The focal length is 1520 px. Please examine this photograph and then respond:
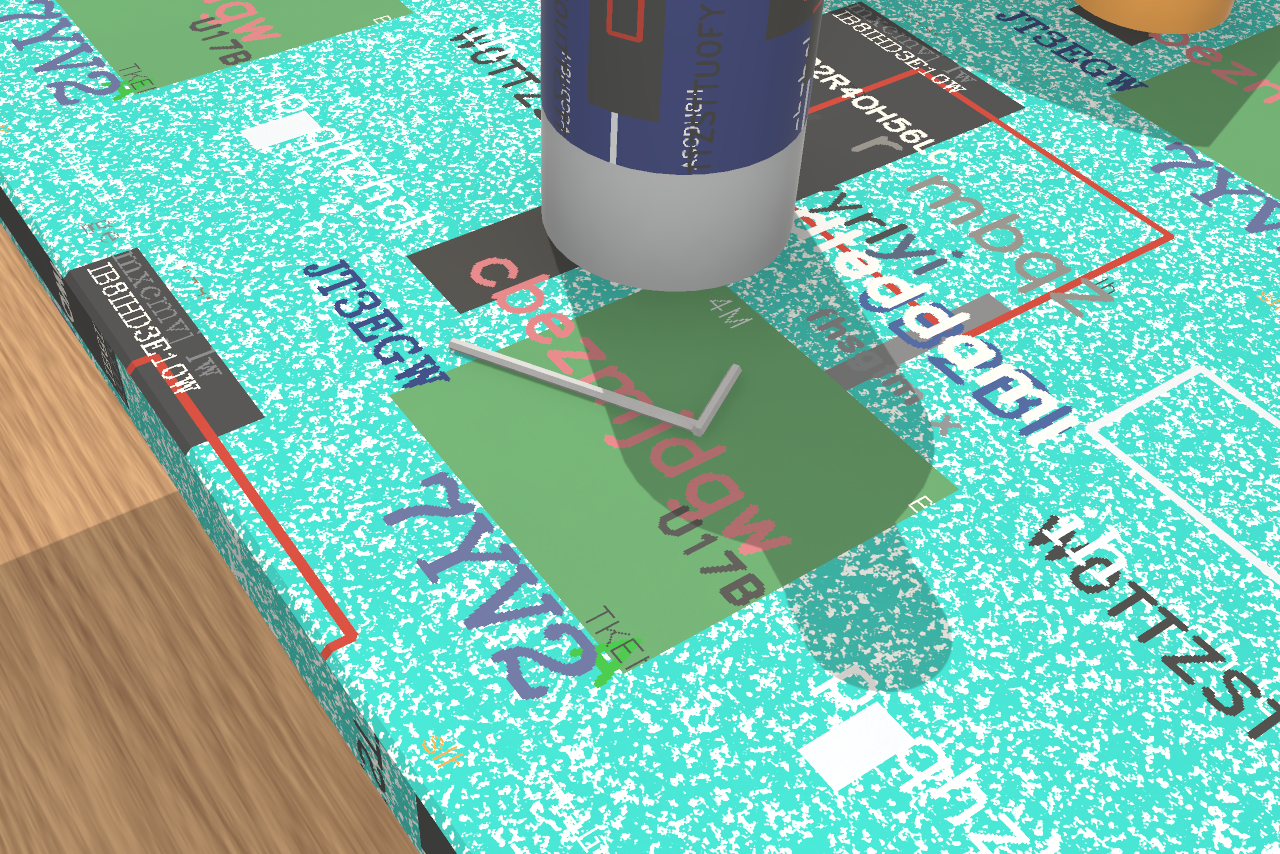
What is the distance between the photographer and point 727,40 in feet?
1.24

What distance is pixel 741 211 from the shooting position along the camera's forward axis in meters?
0.42

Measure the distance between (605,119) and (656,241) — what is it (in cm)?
3.9

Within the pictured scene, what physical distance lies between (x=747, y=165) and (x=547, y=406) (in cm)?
8.5

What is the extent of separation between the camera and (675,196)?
40.9cm

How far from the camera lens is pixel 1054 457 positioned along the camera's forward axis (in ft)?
1.28

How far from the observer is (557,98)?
40.9cm

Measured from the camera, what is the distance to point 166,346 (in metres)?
0.41

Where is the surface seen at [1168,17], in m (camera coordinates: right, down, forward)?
(0.190, -0.147, 0.545)

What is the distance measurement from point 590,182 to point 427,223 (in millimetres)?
61

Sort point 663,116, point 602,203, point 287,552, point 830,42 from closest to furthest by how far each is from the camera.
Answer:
point 287,552 < point 663,116 < point 602,203 < point 830,42

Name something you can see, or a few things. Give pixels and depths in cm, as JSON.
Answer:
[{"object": "hex key", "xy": [603, 393], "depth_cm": 39.6}]

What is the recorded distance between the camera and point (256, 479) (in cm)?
37.3

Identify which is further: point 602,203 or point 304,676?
point 602,203

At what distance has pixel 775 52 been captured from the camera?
38.7cm

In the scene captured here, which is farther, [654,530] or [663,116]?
[663,116]

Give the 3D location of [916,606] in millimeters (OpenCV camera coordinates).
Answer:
(64, 42, 353)

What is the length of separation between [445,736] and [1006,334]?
199mm
